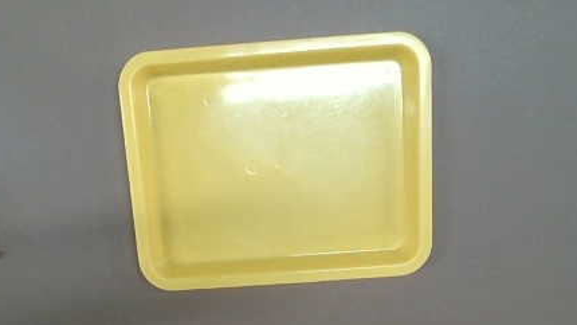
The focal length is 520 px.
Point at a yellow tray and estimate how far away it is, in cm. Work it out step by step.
Location: (279, 155)
Opposite edges: (129, 171), (431, 151)
Apparent size = sqrt((431 - 129)^2 + (171 - 151)^2) = 303 px
Physical size: about 33.2 cm
Distance = focal length * physical size / apparent size = 520 * 33.2 / 303 = 57.0 cm
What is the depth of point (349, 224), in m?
0.606
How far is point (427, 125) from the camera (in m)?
0.558
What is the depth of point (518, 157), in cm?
58.2
